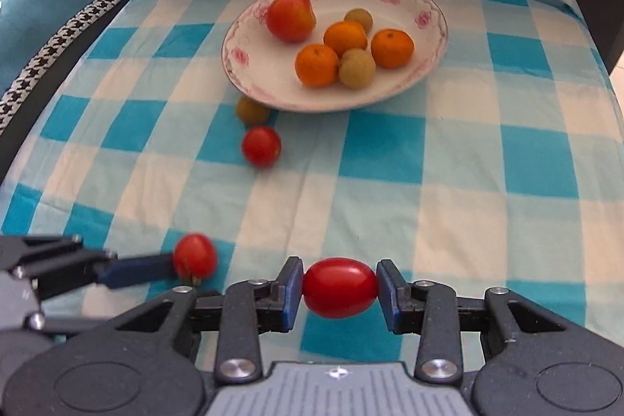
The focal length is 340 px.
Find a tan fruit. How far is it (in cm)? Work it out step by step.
Position in the image: (356, 63)
Edge pixels: (339, 64), (374, 73)
Size in the image = √((374 - 339)² + (73 - 64)²) = 36 px
Physical size ≈ 2.6 cm
Distance from the camera = focal length · physical size / size in the image = 340 · 2.6 / 36 = 24.6 cm
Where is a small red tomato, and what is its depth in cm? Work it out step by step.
Position in the image: (340, 288)
Edge pixels: (340, 257), (340, 318)
Size in the image = 318 - 257 = 61 px
Physical size ≈ 2.4 cm
Distance from the camera = focal length · physical size / size in the image = 340 · 2.4 / 61 = 13.4 cm
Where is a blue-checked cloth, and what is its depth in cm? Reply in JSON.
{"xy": [499, 171], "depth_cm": 21.1}
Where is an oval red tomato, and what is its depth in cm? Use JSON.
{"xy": [195, 252], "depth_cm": 18.7}
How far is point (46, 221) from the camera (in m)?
0.229
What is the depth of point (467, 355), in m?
0.151
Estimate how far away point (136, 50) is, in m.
0.318
